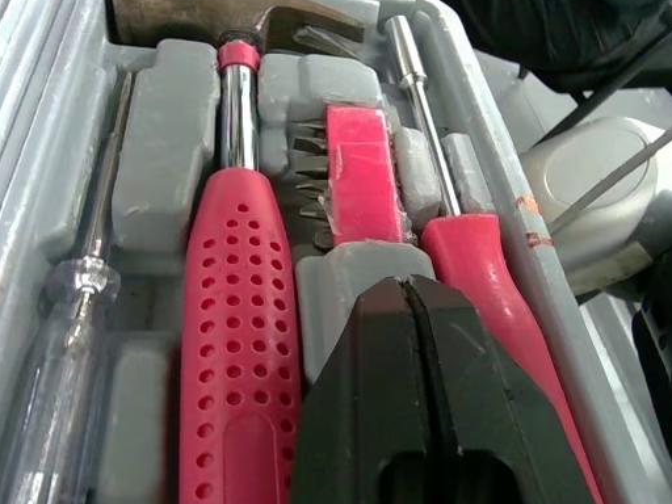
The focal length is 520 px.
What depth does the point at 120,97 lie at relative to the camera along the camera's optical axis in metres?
0.127

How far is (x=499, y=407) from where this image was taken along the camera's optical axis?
0.201 feet

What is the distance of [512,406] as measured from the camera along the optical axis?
62 mm

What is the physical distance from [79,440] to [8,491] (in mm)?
11

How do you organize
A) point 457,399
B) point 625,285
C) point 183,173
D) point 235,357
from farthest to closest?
point 625,285, point 183,173, point 235,357, point 457,399

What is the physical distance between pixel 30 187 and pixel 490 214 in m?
0.099

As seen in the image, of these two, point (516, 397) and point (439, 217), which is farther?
point (439, 217)

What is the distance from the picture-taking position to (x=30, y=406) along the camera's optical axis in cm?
8.4

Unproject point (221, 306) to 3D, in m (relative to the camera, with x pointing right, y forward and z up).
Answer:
(-0.021, 0.095, -0.010)

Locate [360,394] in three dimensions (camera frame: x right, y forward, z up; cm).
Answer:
(0.3, 6.4, -1.8)

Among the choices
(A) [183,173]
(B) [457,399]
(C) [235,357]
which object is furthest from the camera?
(A) [183,173]

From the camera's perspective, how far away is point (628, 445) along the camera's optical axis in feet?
0.314

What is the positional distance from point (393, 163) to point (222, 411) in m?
0.075

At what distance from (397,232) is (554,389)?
0.046 meters

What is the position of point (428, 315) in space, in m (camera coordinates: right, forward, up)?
(0.014, 0.077, -0.010)

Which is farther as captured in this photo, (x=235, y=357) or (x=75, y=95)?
(x=75, y=95)

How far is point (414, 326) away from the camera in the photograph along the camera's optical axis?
7.8 centimetres

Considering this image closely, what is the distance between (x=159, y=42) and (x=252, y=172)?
0.059 m

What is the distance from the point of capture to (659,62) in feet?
2.490

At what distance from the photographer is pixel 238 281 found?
0.328 feet

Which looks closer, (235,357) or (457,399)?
(457,399)

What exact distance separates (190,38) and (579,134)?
8.78 inches

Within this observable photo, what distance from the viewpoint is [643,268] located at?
0.856 feet
